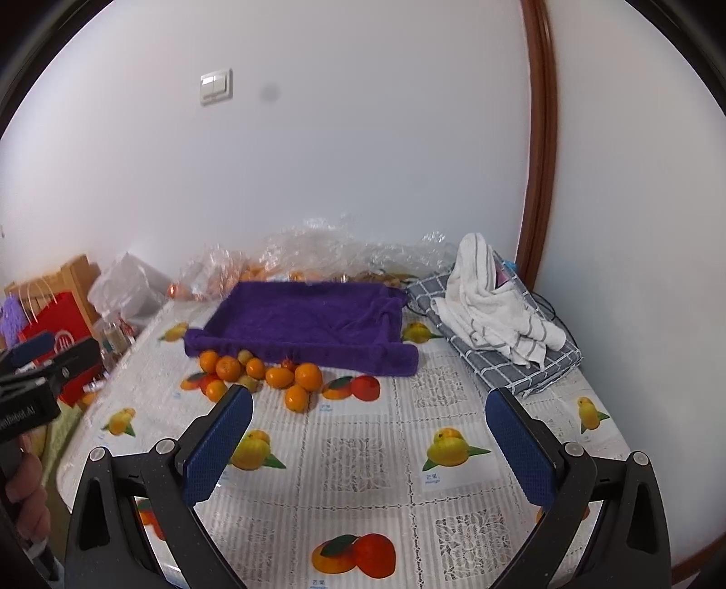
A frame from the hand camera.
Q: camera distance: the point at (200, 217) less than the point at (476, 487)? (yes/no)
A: no
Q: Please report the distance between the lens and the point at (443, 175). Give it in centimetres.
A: The camera is 59.5 cm from the point at (443, 175).
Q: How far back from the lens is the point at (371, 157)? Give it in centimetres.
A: I'd estimate 57.1 cm.
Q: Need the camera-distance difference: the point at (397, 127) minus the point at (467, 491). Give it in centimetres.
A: By about 28.4 cm.
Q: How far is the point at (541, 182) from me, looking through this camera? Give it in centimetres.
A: 55.8 cm.
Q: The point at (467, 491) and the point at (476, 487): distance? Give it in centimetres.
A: Around 1.3 cm.
